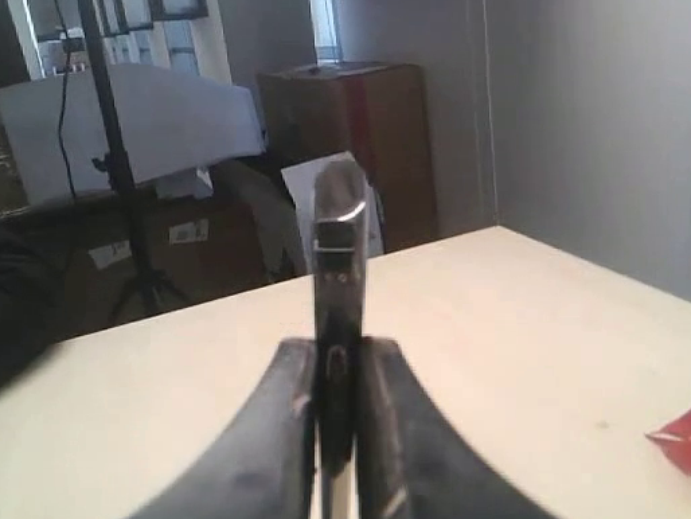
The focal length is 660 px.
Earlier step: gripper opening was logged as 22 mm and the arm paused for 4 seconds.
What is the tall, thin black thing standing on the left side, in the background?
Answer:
It is a black stand with tripod legs.
how far past the point at (355, 379) is the point at (623, 141), depth-wise
In m, please. Return JSON.
Answer:
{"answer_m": 1.008}
How far off is the point at (120, 313) from whoever took this picture (m)? Return JSON.
Answer:
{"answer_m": 1.546}
Work out how far the spot at (339, 244) is from the camera's viewpoint. In m, please. Return JSON.
Answer:
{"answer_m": 0.101}
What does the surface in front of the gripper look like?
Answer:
It is a smooth, pale cream-coloured tabletop.
How far is the point at (426, 274) from where the picture was taken (m)? Return JSON.
Answer:
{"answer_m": 0.764}
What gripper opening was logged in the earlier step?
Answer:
22 mm
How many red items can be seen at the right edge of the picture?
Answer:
There is one red item at the right edge.
